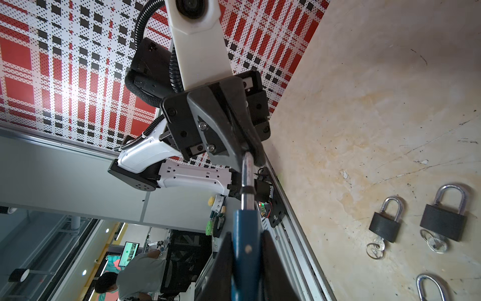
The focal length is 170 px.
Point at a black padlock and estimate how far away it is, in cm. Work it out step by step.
Pixel: (383, 226)
Edge pixels: (380, 236), (396, 197)
Span in the image = √((396 - 380)² + (236 - 197)²) = 42 px
Real span ≈ 6.0 cm
Distance from the camera = focal length × real span / span in the image = 170 × 6.0 / 42 = 24.3 cm
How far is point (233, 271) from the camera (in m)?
0.070
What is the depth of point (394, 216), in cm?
24.8
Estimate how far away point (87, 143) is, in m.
0.687
